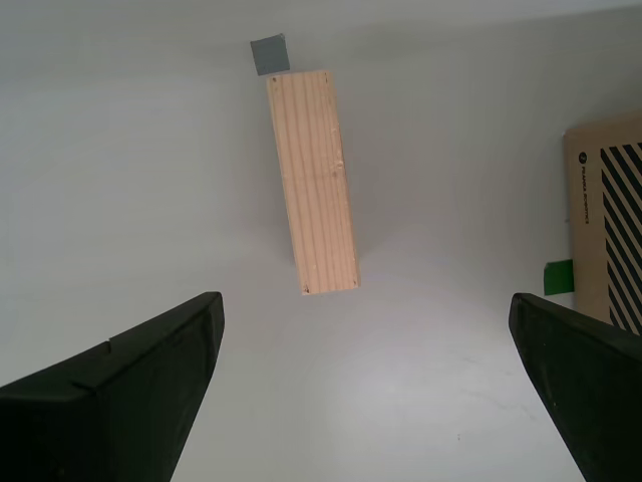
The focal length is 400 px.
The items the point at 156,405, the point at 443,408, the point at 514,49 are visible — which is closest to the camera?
the point at 156,405

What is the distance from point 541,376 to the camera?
9.3 cm

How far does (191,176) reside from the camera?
27.5 centimetres

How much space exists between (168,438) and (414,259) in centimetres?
22.8

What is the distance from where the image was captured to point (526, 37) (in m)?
0.267

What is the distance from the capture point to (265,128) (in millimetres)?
272

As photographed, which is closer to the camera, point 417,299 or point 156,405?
point 156,405

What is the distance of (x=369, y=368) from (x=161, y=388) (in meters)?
0.236

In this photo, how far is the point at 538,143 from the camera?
27.6cm

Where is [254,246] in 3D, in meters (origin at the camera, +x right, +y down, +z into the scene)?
(-0.053, 0.001, 0.282)

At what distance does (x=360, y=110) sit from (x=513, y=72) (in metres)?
0.108

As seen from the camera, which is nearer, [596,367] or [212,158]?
[596,367]

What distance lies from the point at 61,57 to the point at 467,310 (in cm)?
33.1

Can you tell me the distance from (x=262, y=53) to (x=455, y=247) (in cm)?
18.9

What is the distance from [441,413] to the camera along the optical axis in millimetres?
299

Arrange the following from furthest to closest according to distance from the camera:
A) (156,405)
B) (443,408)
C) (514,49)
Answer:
(443,408) > (514,49) > (156,405)

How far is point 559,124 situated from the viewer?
0.901 ft

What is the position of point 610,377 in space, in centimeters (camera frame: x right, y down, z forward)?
(5.2, 2.5, 7.3)

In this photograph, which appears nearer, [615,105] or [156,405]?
[156,405]

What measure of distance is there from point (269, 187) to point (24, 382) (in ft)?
0.738

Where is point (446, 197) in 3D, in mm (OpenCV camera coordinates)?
(83, -34, 280)

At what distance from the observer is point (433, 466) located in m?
0.304

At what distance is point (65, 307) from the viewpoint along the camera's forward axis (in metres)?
0.286
